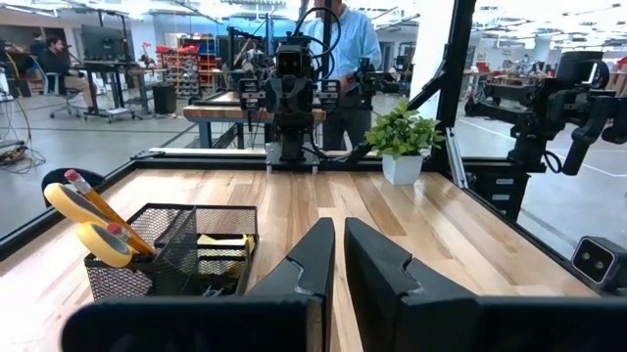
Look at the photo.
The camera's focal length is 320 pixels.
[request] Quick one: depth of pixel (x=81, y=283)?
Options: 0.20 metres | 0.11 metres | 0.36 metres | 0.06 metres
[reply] 0.36 metres
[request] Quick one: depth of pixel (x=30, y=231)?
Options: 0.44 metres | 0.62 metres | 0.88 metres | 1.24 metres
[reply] 0.44 metres
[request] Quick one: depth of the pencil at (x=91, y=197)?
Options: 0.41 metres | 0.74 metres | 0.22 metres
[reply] 0.22 metres
